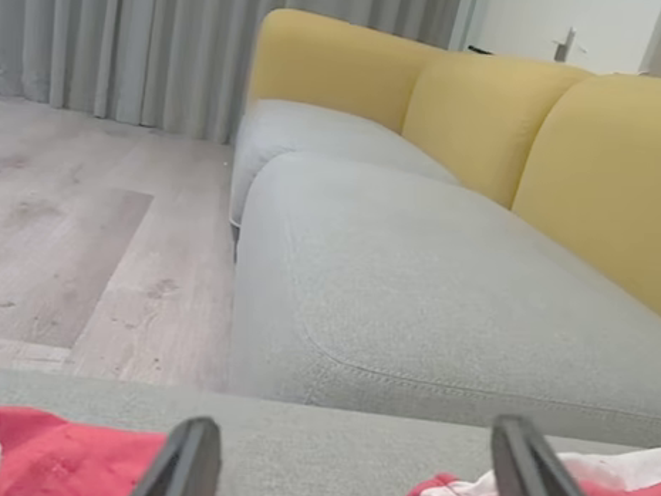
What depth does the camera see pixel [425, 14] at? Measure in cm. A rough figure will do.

Estimated at 356 centimetres.

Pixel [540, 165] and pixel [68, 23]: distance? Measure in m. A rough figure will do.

Roughly 2.56 metres in a straight line.

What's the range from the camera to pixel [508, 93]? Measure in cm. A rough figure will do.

It's roughly 184 centimetres from the lens.

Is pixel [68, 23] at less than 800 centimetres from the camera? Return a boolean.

True

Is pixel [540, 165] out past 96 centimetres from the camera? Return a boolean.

True

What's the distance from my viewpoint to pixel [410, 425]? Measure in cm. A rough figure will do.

41 centimetres from the camera.

